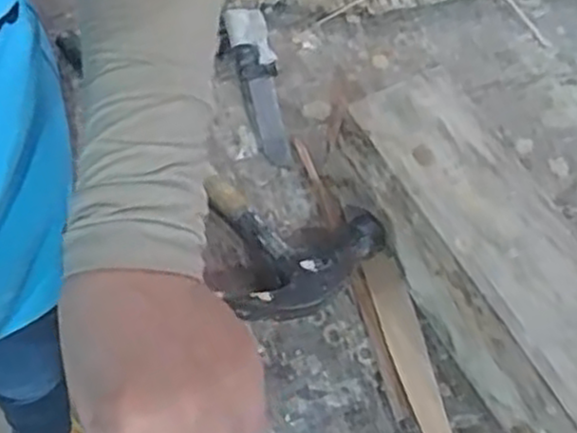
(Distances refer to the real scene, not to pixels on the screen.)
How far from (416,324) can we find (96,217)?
204 mm

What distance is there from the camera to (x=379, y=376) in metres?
0.399

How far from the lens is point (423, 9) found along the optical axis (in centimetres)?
52.7

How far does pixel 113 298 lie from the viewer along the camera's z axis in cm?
27.1

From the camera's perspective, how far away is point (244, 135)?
462 millimetres

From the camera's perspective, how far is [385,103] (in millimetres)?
409

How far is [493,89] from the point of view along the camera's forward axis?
509mm

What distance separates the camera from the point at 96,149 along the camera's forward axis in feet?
0.983

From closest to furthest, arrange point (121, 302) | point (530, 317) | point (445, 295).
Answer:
1. point (121, 302)
2. point (530, 317)
3. point (445, 295)

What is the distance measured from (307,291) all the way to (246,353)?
4.48 inches

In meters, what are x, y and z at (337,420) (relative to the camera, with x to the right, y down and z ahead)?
(0.025, 0.110, 0.386)

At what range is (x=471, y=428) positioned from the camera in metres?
0.394

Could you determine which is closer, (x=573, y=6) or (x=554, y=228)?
(x=554, y=228)

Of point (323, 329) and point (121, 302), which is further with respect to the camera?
point (323, 329)

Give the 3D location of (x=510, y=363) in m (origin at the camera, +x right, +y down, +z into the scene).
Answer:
(0.107, 0.073, 0.364)

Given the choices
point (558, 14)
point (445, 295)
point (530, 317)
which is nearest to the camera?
point (530, 317)

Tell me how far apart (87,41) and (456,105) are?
20.1 centimetres

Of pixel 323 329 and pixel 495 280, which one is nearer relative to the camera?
pixel 495 280

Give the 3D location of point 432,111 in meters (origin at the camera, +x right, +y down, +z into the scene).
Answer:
(0.076, -0.055, 0.409)

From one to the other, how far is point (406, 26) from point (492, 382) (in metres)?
0.257

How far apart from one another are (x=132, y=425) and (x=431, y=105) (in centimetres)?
25.0

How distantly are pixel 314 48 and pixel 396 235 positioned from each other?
16.0cm

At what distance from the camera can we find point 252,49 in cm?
47.7
